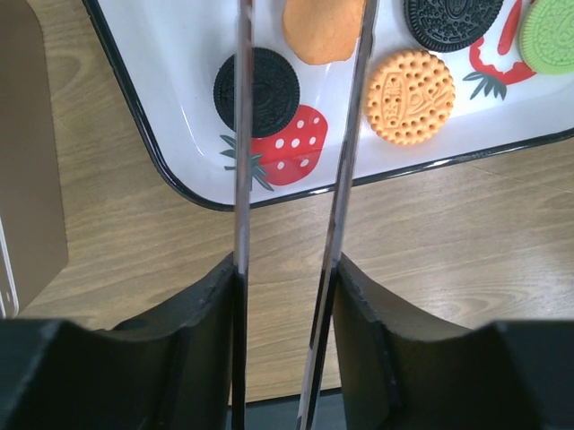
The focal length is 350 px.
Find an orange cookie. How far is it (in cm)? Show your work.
Pixel: (411, 87)
Edges: (402, 145), (418, 50)
Size in the image = sqrt((418 - 402)^2 + (145 - 50)^2) = 96 px
Actual size: about 4.8 cm
Distance = focal length * actual size / size in the image = 350 * 4.8 / 96 = 17.5 cm
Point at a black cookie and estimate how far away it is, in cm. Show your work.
Pixel: (445, 26)
Edges: (407, 25), (491, 25)
Size in the image = 491 - 407 = 84 px
Actual size: about 4.1 cm
Distance = focal length * actual size / size in the image = 350 * 4.1 / 84 = 17.1 cm
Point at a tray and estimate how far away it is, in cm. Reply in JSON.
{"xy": [168, 47], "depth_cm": 18.4}
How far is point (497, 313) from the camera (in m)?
0.28
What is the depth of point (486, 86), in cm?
19.3
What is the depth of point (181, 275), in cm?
25.7
